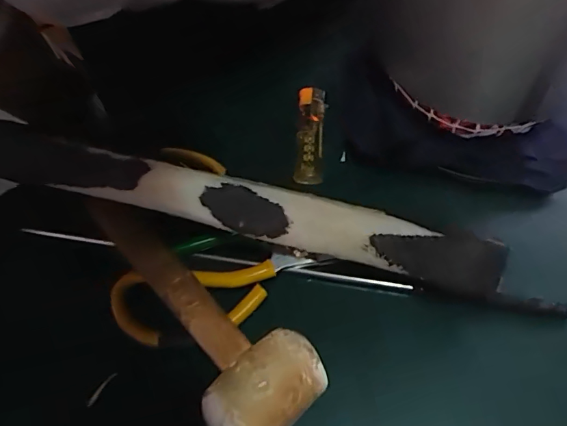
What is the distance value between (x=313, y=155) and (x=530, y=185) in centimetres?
15.7

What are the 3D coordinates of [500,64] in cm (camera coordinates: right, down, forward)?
(14.8, -10.1, 32.1)

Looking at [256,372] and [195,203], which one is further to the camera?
[195,203]

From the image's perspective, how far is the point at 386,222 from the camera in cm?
28.3

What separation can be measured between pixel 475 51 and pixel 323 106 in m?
0.117

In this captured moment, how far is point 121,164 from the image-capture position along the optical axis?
317 mm

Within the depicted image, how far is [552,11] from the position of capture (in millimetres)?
302

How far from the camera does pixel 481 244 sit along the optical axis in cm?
27.8

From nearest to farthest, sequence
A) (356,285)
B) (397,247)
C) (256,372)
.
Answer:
(256,372), (397,247), (356,285)

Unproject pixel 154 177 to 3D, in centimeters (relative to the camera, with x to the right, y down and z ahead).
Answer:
(-7.5, -2.0, 28.1)

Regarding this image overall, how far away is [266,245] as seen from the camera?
1.042 feet

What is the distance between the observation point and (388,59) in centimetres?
35.3

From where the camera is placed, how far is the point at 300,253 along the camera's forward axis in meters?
0.306

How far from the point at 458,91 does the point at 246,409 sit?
0.247 metres

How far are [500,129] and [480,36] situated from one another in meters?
0.066

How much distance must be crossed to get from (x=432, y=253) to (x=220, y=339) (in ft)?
0.428

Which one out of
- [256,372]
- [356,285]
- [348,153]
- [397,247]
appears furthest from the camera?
[348,153]

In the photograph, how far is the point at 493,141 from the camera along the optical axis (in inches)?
13.67

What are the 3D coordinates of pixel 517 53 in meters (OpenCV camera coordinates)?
(0.157, -0.107, 0.316)

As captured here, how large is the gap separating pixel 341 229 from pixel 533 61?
17.5cm

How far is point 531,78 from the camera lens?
1.035 feet

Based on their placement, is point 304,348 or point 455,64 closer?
point 304,348
